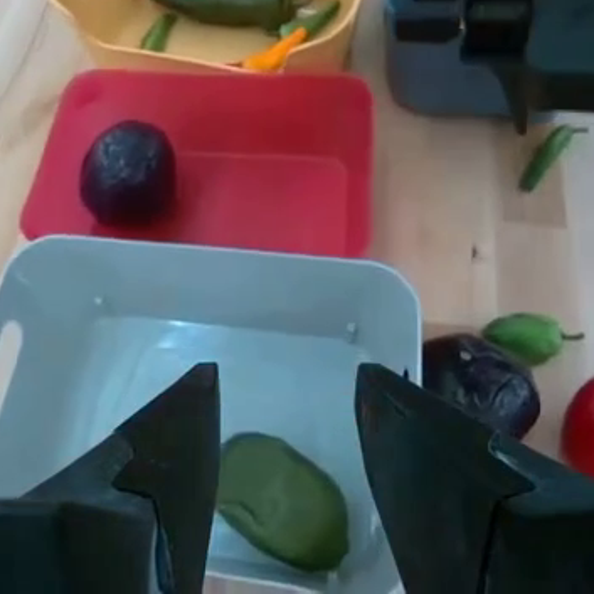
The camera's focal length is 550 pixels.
How should I move — left/right, up/down — so the gripper aims at the purple plum? Report lengths in cm. A rough figure will do. Write numbers in words. -> Eight centimetres left, two centimetres up
Forward gap along the gripper's pointing direction between gripper tips and the purple plum? Report lengths in cm. A rough figure will do. Write numbers in words. -> Twenty-two centimetres
Quick check: fingertips to the silver-grey bin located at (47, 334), along the approach axis, how far? Report lengths in cm. A rough figure will do. Write numbers in words. -> Seventeen centimetres
In the photo, does the silver-grey bin appear to the left of the hand? -> Yes
